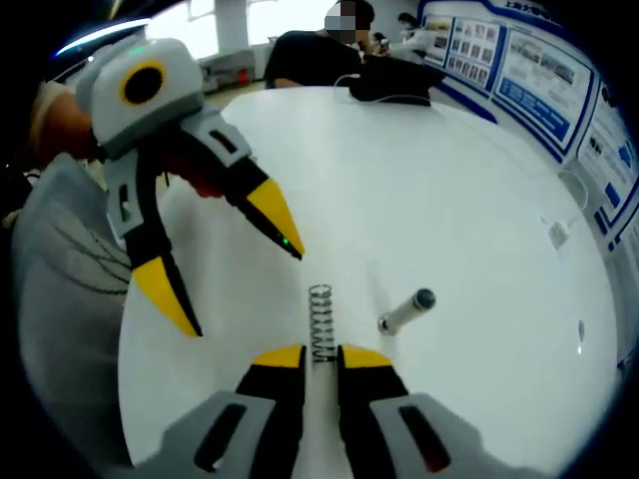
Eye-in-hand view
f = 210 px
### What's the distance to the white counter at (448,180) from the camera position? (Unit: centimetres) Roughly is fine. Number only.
23

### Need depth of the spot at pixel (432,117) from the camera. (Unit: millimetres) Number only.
374

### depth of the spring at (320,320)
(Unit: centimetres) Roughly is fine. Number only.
14

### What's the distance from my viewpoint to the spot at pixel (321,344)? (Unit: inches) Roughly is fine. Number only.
5

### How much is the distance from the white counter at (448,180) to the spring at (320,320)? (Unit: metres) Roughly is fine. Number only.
0.24

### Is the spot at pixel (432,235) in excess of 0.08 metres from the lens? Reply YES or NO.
YES

